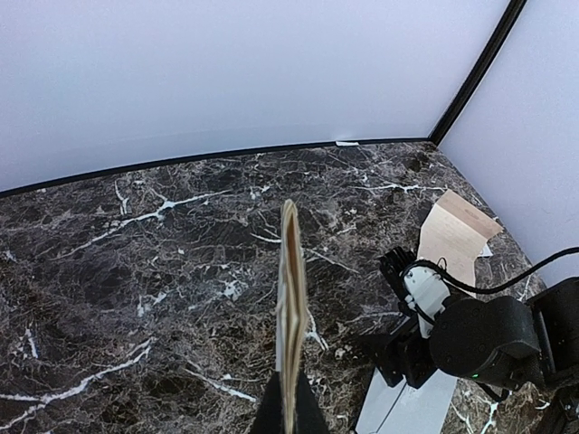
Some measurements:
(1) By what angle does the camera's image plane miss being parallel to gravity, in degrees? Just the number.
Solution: 47
